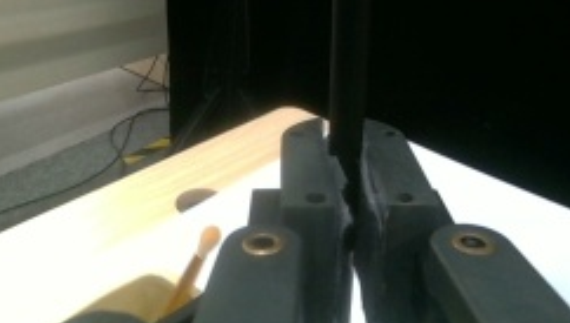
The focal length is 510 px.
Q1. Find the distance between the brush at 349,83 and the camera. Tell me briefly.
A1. The brush at 349,83 sits about 3.4 inches away.

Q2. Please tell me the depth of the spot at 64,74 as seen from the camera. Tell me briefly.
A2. Approximately 61.0 inches.

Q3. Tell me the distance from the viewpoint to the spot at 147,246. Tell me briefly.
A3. About 16.4 inches.

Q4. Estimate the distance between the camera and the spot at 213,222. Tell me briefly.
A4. Roughly 17.8 inches from the viewpoint.

